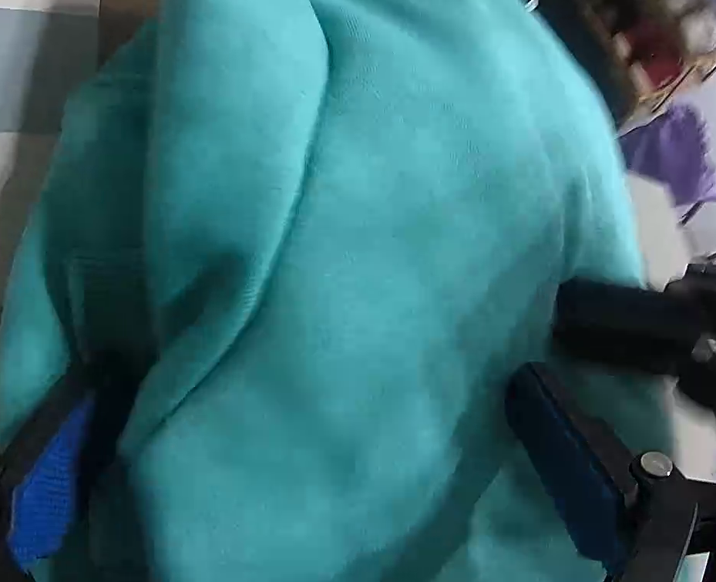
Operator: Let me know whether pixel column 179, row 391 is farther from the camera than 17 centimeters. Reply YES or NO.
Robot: NO
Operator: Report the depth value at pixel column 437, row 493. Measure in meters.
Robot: 0.117 meters
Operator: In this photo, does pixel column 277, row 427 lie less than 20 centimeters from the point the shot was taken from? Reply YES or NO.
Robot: YES
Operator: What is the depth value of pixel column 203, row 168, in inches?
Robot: 3.9 inches
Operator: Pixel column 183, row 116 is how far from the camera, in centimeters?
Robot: 9.7 centimeters
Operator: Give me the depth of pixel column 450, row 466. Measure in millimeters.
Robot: 119 millimeters
